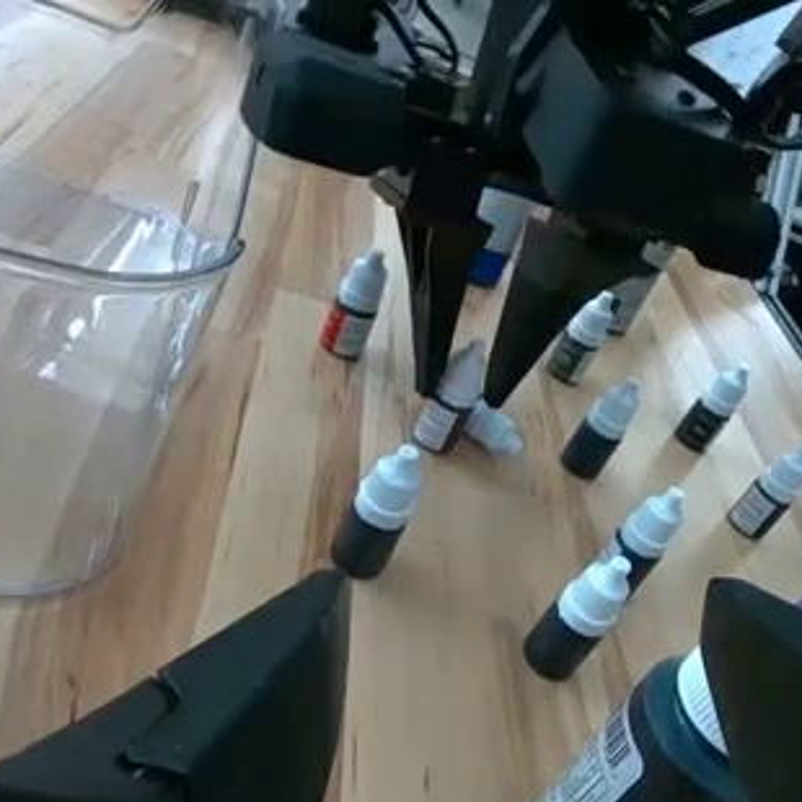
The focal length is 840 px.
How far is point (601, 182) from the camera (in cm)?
22.1
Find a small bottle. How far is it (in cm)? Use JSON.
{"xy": [596, 438], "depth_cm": 35.3}
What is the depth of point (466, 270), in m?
0.288
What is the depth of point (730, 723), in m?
0.097
